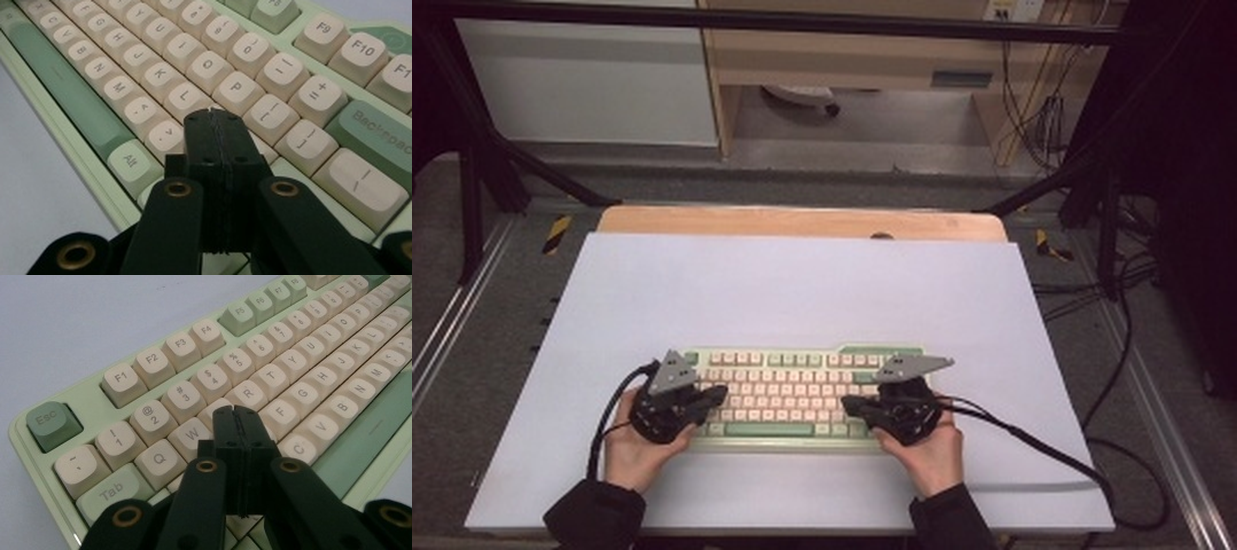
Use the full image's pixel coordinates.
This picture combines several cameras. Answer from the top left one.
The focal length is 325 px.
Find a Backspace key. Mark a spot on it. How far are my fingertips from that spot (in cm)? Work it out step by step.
Where the fingertips would meet: at (206, 140), depth ≈ 11.2 cm
Backspace key: at (384, 134), depth ≈ 11.7 cm
Forward = object depth - fingertip depth = 11.7 - 11.2 = 0.5 cm
Right of the fingertips ≈ 6.5 cm
Down from the fingertips ≈ -0.1 cm
Total distance = √(forward² + right² + down²) = √(0.5² + 6.5² + (-0.1)²) = 6.5 cm
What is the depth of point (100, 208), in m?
0.158
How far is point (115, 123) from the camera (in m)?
0.151
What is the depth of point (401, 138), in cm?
11.5
